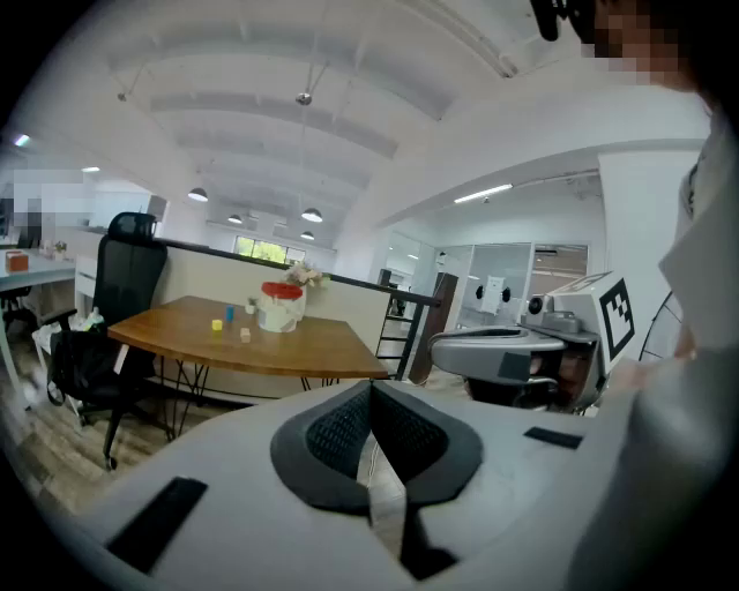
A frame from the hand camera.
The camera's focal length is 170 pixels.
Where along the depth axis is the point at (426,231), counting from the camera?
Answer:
420.0 cm.
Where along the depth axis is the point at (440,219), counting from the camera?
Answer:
400.4 cm.
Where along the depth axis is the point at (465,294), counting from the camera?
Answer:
346.4 cm.
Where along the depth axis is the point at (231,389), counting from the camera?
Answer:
85.0 cm.
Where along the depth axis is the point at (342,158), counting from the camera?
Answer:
325.3 cm.
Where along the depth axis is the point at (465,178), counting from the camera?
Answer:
137.1 cm.
